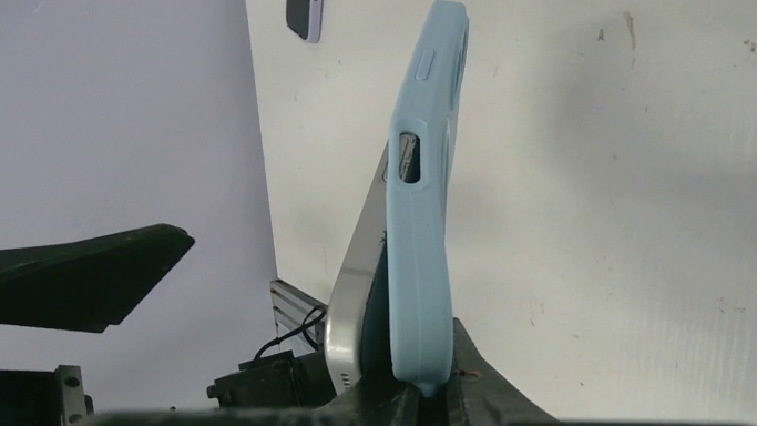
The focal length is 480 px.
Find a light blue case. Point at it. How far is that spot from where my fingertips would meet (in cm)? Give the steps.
Where the fingertips would meet: pixel (436, 324), depth ≈ 14.9 cm
Light blue case: pixel (428, 99), depth ≈ 11.8 cm
Forward = object depth − fingertip depth = 11.8 − 14.9 = -3.1 cm
Right of the fingertips ≈ -0.2 cm
Down from the fingertips ≈ -5.9 cm
Distance = √(forward² + right² + down²) = √((-3.1)² + (-0.2)² + (-5.9)²) = 6.7 cm
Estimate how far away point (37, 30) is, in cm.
57.4
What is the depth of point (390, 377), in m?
0.094
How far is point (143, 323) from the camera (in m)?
0.697
